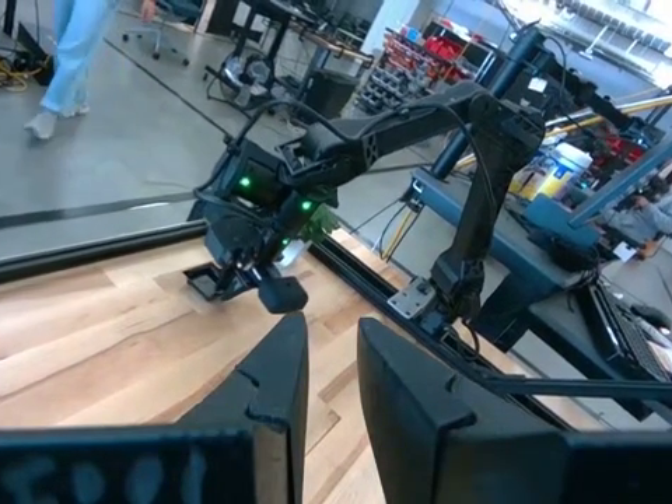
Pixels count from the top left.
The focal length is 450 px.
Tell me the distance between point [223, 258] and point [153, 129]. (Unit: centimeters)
approximately 298.6 cm
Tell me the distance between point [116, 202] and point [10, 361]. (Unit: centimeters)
approximately 205.2 cm
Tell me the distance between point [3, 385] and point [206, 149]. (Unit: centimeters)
approximately 311.8 cm
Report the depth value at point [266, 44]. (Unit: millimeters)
approximately 4199 mm
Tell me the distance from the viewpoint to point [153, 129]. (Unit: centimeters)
approximately 313.2 cm
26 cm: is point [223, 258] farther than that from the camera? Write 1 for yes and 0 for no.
1
